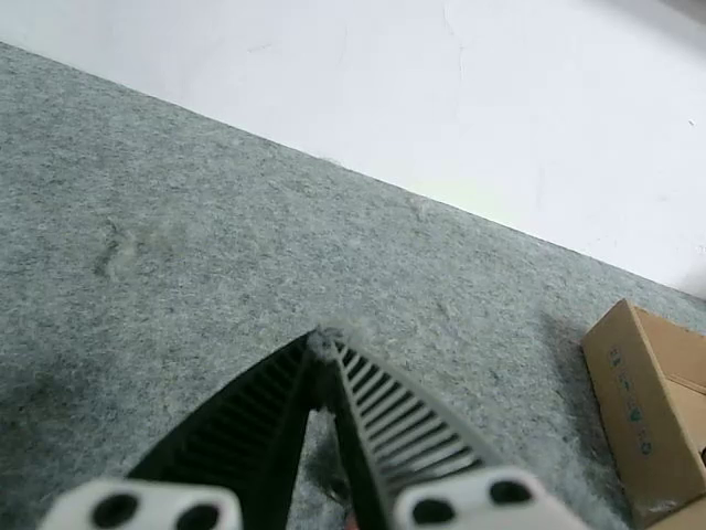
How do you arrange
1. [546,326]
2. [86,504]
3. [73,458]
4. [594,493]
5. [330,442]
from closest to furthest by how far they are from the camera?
1. [86,504]
2. [73,458]
3. [330,442]
4. [594,493]
5. [546,326]

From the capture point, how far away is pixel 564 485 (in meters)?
0.272

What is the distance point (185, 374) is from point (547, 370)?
24.2 cm

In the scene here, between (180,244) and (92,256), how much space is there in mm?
50

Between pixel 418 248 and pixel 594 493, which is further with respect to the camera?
pixel 418 248

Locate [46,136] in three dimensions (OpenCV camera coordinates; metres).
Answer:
(-0.204, -0.086, 0.333)

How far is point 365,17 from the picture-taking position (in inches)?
15.21

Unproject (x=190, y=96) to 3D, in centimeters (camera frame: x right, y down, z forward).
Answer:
(-13.8, -14.4, 42.7)

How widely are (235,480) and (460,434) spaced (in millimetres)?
39

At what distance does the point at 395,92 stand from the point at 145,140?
0.204 meters

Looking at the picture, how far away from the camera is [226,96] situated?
42.7 centimetres

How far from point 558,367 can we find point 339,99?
27.5 cm

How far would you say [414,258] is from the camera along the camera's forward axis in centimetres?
39.0

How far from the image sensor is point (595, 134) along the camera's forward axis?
1.447 feet

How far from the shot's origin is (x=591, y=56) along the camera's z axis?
15.78 inches

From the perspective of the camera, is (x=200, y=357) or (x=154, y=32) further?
(x=154, y=32)

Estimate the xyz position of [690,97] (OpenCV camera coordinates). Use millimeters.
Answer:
(285, -141, 419)

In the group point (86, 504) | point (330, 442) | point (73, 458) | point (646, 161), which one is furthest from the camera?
point (646, 161)

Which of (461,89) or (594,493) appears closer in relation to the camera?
(594,493)

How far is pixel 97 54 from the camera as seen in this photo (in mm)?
408

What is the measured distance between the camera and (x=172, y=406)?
22.2 centimetres

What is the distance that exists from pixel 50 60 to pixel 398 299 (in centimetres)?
34.3

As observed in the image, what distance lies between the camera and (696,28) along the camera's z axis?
38.5 centimetres
